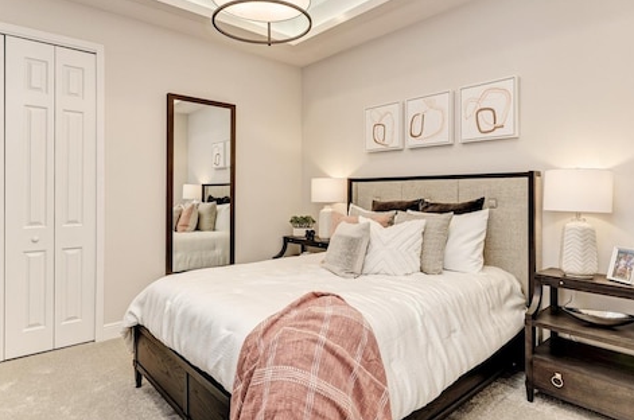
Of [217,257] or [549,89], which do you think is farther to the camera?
[217,257]

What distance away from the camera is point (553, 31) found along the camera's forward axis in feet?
8.98

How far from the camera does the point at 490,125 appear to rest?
3073mm

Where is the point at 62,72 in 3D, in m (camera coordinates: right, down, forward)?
(-1.95, -1.06, 3.13)

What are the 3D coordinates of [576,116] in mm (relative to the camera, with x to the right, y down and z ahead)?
(1695, -612, 2669)

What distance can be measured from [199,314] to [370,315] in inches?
31.0

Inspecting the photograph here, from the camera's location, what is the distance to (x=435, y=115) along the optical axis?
3.41 metres

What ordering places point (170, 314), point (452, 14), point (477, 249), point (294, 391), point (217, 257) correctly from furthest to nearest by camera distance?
point (217, 257) > point (452, 14) > point (477, 249) > point (170, 314) > point (294, 391)

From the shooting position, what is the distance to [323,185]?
4.09m

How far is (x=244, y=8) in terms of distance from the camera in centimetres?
238

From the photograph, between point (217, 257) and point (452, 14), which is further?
point (217, 257)

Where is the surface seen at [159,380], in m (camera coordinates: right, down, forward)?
(-0.86, 0.92, 2.31)

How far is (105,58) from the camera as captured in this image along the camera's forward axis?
10.9 ft

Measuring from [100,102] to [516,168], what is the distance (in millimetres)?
3263

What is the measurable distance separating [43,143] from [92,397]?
6.08ft

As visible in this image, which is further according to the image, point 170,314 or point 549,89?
point 549,89

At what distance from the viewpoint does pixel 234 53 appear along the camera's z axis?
4.17m

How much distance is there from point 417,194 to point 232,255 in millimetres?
1956

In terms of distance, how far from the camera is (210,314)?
189 cm

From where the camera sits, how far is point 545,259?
2.85 m

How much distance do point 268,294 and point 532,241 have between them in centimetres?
186

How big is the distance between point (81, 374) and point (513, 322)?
111 inches

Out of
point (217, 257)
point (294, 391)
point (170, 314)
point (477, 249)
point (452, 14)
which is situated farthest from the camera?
point (217, 257)
